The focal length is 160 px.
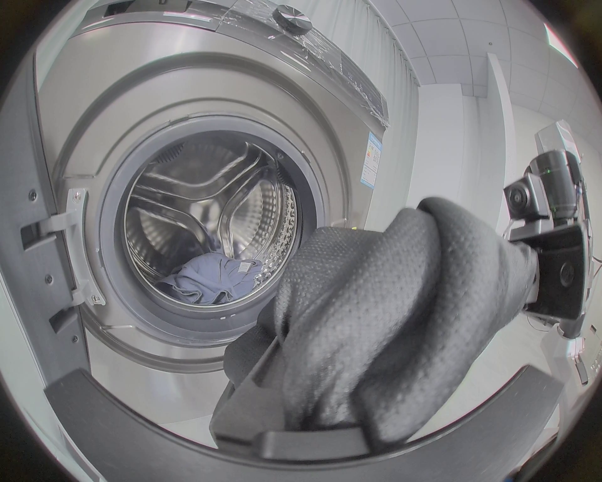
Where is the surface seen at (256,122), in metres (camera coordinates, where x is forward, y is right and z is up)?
(0.163, -0.052, 0.138)

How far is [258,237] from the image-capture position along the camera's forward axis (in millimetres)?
551

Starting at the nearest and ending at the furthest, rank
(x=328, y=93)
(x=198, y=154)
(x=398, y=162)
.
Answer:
(x=328, y=93) → (x=198, y=154) → (x=398, y=162)

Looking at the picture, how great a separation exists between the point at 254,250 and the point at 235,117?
44.7 centimetres

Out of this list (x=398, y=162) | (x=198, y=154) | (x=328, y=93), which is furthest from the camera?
(x=398, y=162)

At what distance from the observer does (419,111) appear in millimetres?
1732

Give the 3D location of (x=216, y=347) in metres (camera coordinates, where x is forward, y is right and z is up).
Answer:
(0.223, -0.139, -0.178)

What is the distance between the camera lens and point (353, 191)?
1.012 feet

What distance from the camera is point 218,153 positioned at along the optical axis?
15.38 inches

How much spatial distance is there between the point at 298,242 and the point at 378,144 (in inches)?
11.39

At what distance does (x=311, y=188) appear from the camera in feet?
0.80

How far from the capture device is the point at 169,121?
111 millimetres

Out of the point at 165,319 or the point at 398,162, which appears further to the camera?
the point at 398,162

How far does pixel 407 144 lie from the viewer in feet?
5.37

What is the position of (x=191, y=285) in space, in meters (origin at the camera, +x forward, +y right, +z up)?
(0.334, -0.257, -0.106)

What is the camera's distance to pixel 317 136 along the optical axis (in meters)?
0.22

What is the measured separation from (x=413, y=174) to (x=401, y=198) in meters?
0.51

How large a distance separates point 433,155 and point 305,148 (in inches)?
103.43

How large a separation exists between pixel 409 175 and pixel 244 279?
8.079 feet

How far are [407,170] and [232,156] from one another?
222.8cm

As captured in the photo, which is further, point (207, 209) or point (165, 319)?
point (207, 209)

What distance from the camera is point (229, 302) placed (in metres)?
0.31

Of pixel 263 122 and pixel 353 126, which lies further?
pixel 353 126
